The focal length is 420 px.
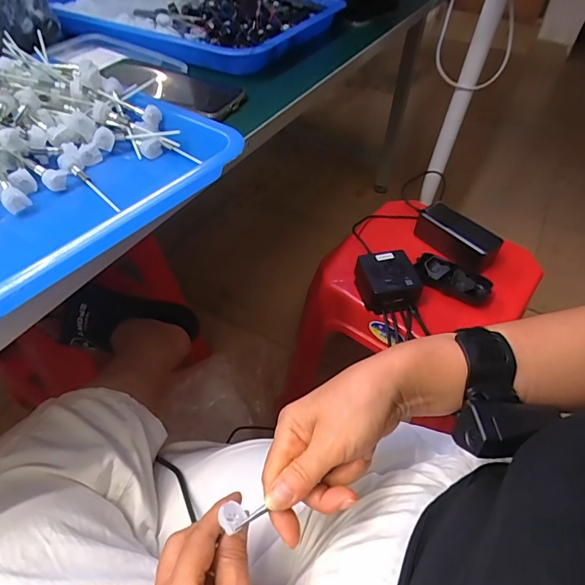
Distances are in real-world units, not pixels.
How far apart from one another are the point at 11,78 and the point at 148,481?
0.372m

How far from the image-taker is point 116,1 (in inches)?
21.72

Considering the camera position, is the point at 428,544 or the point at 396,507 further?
the point at 396,507

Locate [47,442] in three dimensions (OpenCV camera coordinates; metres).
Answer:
(-0.204, 0.125, 0.346)

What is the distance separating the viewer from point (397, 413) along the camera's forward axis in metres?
0.300

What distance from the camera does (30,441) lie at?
0.344m

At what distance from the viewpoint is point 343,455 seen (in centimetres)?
27.3

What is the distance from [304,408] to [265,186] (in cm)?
126.6

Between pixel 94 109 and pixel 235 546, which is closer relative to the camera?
pixel 235 546

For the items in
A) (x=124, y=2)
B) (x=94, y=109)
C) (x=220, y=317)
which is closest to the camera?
(x=94, y=109)

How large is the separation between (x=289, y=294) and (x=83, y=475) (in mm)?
877

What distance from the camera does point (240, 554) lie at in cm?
26.8

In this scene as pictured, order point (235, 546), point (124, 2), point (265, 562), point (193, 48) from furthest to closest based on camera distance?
point (124, 2), point (193, 48), point (265, 562), point (235, 546)

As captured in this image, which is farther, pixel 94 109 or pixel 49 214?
pixel 94 109

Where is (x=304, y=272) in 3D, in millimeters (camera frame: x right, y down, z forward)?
(34, -59, 1204)

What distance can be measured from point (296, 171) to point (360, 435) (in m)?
1.246

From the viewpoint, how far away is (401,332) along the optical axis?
585 mm

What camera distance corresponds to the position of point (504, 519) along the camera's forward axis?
0.217 m

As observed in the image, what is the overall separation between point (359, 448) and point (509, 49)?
1553mm

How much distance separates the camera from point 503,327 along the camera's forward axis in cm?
31.9

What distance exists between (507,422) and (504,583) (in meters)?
0.106

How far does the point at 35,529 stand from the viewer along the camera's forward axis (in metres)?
0.282

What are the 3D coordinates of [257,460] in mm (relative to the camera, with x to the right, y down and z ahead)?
(-36, 174, 430)
